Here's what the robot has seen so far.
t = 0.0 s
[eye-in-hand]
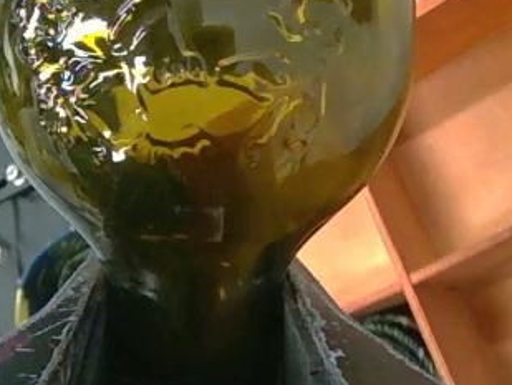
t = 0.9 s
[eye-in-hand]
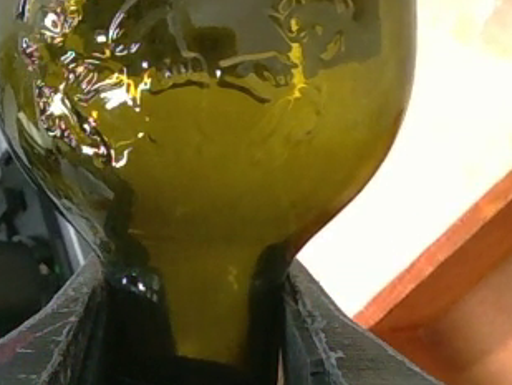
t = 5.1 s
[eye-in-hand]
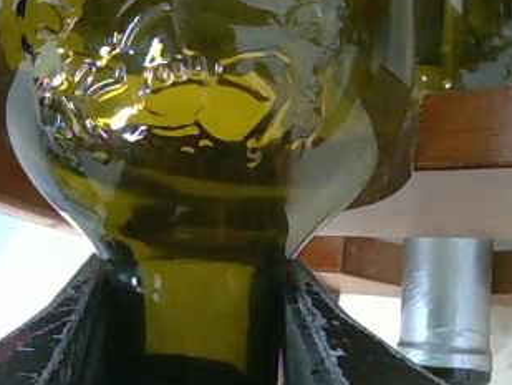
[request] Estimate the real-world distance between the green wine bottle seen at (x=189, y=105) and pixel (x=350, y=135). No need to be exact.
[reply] ~26 mm
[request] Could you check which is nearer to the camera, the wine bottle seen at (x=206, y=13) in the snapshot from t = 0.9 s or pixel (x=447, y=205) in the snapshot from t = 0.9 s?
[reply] the wine bottle seen at (x=206, y=13) in the snapshot from t = 0.9 s
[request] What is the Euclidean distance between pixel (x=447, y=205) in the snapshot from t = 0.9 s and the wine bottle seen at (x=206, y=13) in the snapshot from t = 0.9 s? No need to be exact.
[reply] ~201 mm
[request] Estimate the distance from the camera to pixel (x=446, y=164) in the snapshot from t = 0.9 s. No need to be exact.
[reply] ~279 mm
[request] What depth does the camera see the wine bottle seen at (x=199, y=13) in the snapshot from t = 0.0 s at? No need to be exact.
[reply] ~94 mm
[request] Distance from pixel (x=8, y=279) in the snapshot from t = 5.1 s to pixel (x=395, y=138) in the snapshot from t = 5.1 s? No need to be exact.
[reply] ~347 mm
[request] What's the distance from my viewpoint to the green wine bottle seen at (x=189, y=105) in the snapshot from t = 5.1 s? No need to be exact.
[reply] ~95 mm
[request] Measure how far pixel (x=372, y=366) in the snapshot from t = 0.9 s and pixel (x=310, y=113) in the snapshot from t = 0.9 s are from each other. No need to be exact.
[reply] ~35 mm
